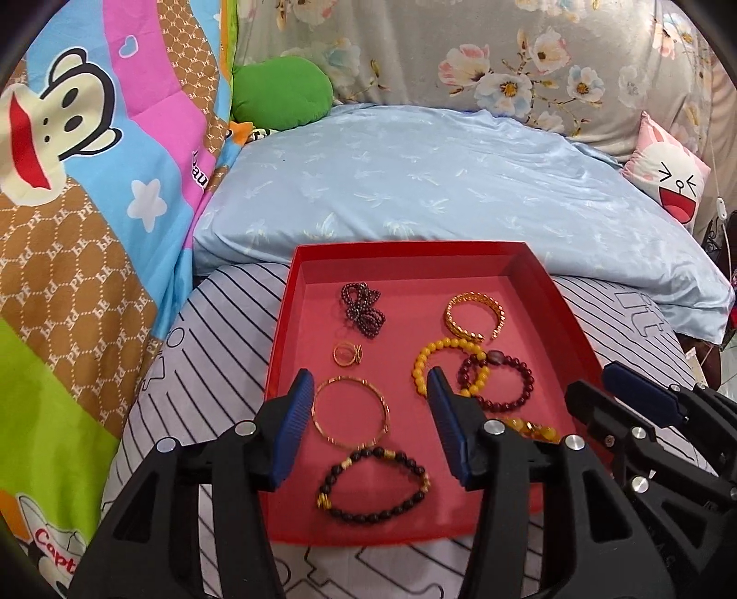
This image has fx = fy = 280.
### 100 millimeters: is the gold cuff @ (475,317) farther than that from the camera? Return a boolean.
true

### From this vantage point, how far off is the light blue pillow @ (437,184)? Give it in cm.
39.0 centimeters

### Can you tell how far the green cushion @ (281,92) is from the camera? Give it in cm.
63.0 centimeters

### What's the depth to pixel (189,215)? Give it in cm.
31.0 centimeters

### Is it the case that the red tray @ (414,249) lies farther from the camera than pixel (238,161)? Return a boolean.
false

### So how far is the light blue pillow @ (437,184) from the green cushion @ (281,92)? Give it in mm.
603 millimeters

